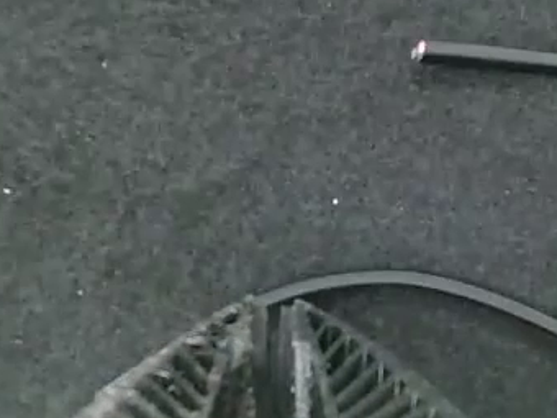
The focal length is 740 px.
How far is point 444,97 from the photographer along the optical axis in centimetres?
14.2

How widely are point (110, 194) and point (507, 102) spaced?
0.077 m

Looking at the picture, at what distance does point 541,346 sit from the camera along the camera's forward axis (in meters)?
0.141

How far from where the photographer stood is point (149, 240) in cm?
13.3

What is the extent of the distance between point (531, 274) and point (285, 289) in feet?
0.160

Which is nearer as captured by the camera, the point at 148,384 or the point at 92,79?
the point at 148,384

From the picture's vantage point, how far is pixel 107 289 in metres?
0.130

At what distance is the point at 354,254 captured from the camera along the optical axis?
0.139 metres

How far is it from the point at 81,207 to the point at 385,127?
0.057 meters

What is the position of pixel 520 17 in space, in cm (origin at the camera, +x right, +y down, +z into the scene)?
(4.7, -3.8, 14.5)

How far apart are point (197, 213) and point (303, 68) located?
3.4 cm

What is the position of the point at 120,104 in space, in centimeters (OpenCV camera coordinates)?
(-2.8, -1.9, 13.6)

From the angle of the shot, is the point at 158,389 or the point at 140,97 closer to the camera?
the point at 158,389

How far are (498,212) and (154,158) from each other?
0.217 ft

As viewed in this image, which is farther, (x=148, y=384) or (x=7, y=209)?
(x=7, y=209)

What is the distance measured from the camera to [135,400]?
100 mm

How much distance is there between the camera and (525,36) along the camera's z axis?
0.144 m

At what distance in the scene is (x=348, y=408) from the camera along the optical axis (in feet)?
0.333

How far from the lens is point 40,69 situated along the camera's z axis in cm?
13.5

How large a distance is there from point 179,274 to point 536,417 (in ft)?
0.237

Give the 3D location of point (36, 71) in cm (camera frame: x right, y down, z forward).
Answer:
(-4.2, -2.4, 13.5)
